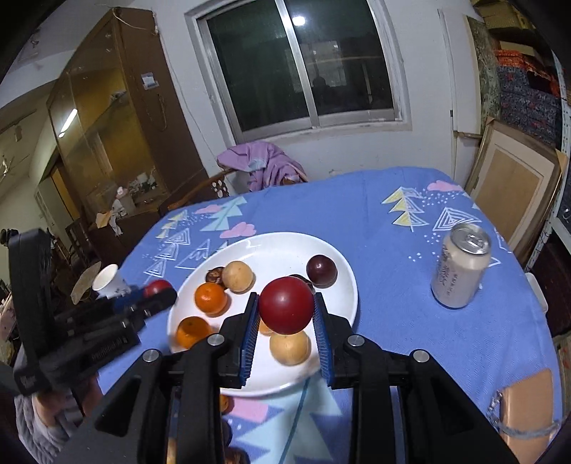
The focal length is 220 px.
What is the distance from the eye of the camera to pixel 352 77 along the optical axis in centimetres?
100.2

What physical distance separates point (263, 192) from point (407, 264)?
0.400 meters

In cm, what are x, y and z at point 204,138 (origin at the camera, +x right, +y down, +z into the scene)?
(-55.8, -70.7, 129.0)

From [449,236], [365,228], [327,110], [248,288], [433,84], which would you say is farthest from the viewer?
[327,110]

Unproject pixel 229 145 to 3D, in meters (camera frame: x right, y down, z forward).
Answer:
(-0.388, -0.661, 1.340)

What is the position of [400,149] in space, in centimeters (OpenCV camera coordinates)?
(68.2, -56.6, 110.4)

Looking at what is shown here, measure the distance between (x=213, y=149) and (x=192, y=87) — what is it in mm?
469

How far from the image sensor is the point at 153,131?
3.081ft

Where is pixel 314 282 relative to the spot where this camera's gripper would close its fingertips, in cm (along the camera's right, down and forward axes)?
(3.5, 1.3, 14.9)

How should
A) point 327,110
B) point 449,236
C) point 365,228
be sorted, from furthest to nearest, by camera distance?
1. point 327,110
2. point 365,228
3. point 449,236

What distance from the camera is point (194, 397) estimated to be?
0.048 meters

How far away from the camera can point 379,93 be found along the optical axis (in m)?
1.021

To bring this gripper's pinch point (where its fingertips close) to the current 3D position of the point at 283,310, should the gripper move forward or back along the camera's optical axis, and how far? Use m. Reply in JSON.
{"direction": "back", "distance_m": 0.021}

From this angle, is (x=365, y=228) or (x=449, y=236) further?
(x=365, y=228)

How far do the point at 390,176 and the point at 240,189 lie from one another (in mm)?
1170

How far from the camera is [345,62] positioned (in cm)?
94.3

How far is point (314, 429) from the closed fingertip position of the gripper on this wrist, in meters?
0.150

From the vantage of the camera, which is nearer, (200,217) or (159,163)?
(200,217)

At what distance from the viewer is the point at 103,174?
127.7 centimetres

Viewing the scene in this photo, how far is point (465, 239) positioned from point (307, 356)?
212 mm

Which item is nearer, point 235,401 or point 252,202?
point 235,401

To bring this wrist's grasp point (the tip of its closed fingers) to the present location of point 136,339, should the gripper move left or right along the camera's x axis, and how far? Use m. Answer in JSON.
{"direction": "left", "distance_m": 0.100}

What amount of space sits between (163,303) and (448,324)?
305 mm

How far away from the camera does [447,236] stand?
7.75 inches

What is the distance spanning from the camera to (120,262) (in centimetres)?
136.6

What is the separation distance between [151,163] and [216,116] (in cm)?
51.2

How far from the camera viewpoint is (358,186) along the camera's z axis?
1.577ft
